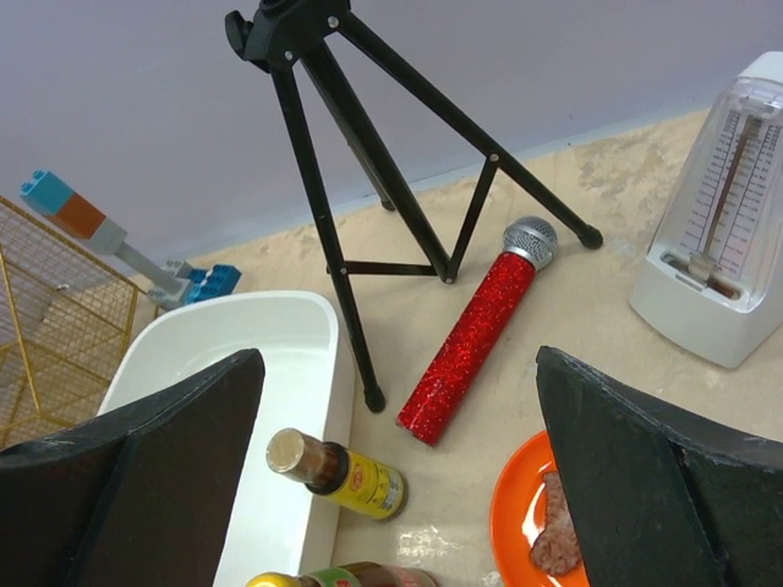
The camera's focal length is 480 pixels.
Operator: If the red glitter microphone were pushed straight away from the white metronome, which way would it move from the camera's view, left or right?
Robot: left
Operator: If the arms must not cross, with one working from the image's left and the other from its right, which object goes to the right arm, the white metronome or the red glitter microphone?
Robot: the white metronome
